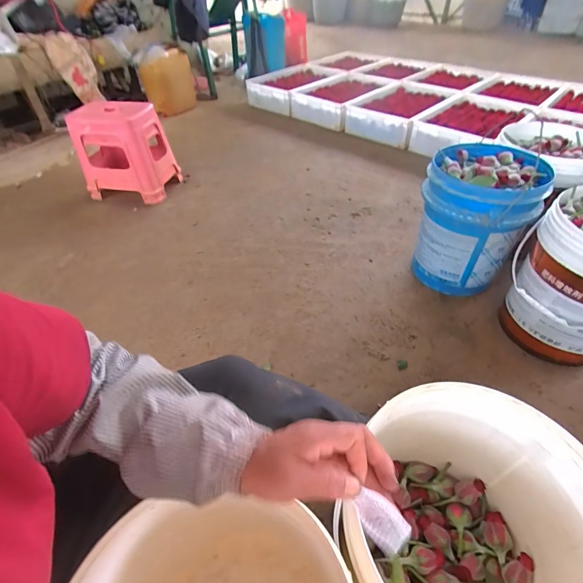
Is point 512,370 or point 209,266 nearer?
point 512,370

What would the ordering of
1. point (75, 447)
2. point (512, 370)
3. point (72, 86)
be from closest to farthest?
point (75, 447) < point (512, 370) < point (72, 86)

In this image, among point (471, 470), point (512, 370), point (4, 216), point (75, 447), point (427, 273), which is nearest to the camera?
point (75, 447)

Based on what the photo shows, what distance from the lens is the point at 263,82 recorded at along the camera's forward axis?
87.29 inches

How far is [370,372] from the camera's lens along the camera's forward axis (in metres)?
0.89

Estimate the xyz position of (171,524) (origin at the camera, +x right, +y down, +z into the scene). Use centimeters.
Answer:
(-20.7, 40.2, 58.3)

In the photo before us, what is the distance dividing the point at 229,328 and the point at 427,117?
156.5 centimetres

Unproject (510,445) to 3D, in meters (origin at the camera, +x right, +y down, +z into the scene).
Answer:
(0.317, 0.224, 0.488)

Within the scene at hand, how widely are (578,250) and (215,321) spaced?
35.92 inches

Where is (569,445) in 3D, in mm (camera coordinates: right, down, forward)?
(346, 191, 419)

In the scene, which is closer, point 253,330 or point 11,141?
point 253,330

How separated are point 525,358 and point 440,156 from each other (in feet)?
2.03

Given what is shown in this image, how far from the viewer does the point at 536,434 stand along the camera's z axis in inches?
17.74

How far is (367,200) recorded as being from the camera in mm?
1465

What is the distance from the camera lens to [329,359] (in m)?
0.95

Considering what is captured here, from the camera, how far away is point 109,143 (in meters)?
1.33

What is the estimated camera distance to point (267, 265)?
3.928 feet

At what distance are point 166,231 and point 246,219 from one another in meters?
0.33

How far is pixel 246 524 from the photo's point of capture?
23.99 inches

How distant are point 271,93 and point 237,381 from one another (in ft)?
7.24

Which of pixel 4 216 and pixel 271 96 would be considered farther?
pixel 271 96

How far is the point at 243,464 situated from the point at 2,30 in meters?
2.25

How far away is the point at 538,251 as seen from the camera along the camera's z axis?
830 mm
